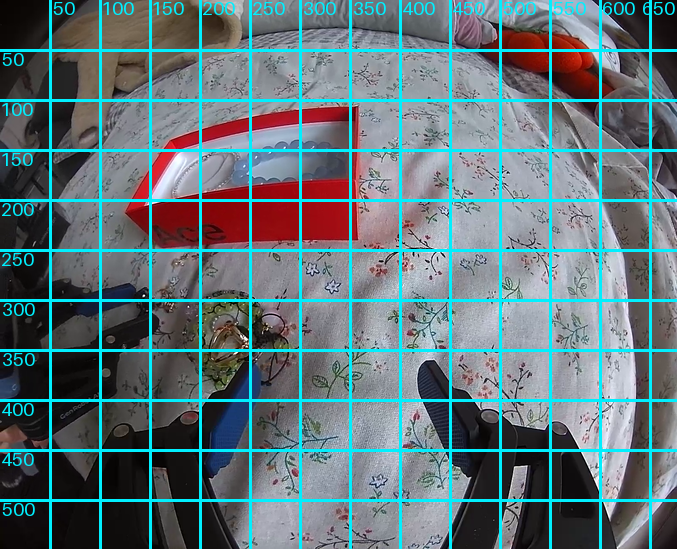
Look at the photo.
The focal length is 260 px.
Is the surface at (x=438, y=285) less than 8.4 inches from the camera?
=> yes
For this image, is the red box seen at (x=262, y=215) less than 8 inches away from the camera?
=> yes
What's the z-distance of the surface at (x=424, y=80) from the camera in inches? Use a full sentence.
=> Measured from the camera, the surface at (x=424, y=80) is 11.0 inches away.
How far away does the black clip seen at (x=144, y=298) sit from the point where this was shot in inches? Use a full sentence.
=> From where the picture was taken, the black clip seen at (x=144, y=298) is about 6.5 inches away.
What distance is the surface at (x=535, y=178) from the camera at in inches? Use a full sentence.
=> The distance from the camera to the surface at (x=535, y=178) is 7.9 inches.
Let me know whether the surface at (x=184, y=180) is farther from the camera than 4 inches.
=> yes
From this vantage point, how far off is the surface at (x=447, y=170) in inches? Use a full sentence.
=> The camera is separated from the surface at (x=447, y=170) by 8.1 inches.
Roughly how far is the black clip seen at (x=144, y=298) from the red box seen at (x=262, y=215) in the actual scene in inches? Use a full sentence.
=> The straight-line distance between the black clip seen at (x=144, y=298) and the red box seen at (x=262, y=215) is 4.7 inches.
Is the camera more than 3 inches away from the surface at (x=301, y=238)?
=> yes
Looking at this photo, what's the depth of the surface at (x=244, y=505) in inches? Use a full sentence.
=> From the viewpoint of this photo, the surface at (x=244, y=505) is 4.3 inches away.
